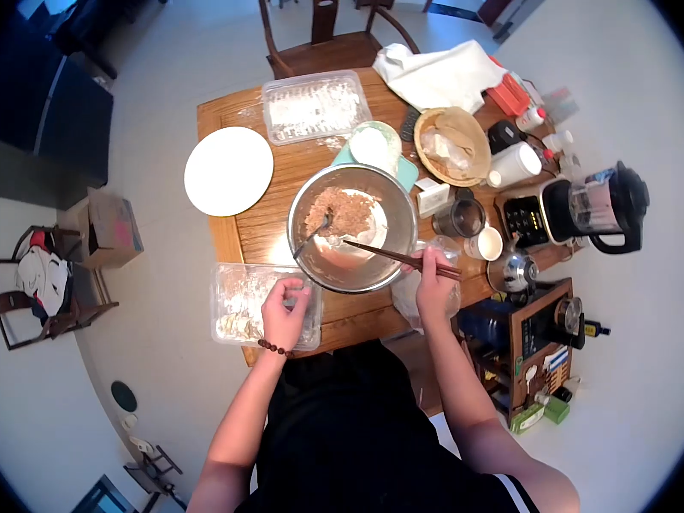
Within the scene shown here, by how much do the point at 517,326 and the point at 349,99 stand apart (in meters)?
1.016

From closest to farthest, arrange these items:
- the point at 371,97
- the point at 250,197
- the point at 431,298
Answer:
the point at 431,298 < the point at 250,197 < the point at 371,97

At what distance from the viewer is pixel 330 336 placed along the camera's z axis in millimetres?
650

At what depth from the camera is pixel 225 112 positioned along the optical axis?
612 mm

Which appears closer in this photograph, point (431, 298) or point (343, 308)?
point (431, 298)

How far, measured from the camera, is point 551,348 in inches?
34.78

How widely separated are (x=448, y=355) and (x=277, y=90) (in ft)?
2.548

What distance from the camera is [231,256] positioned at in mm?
633

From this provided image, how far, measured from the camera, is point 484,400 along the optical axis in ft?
1.153

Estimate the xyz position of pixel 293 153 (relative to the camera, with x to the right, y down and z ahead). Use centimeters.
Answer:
(-12.6, -27.3, 65.1)

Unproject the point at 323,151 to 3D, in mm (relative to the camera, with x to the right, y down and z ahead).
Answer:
(-48, -276, 654)

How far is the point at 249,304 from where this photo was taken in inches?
24.88

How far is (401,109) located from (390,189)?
1.090 ft

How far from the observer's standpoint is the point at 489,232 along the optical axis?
0.624 meters

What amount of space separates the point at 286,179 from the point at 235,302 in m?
0.343

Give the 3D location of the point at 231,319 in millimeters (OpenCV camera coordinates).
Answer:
(-285, 163, 623)

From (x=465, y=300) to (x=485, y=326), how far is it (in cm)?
73.9

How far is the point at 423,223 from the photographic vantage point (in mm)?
690

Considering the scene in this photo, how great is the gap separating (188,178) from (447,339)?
2.286 feet

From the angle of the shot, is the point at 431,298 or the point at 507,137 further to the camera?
the point at 507,137

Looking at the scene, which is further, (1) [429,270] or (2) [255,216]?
(2) [255,216]

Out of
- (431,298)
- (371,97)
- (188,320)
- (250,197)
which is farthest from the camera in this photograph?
(188,320)

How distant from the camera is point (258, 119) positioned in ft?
2.071
